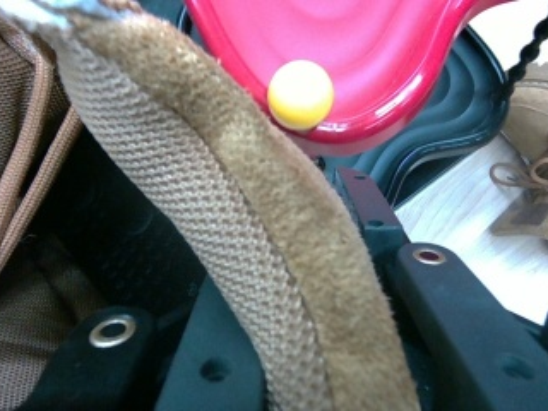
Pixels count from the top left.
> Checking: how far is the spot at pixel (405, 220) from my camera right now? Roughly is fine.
48 cm
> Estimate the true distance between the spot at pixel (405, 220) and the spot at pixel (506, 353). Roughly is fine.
45 cm
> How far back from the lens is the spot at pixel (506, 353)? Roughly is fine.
5 cm
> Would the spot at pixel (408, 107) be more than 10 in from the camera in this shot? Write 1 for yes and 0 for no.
0
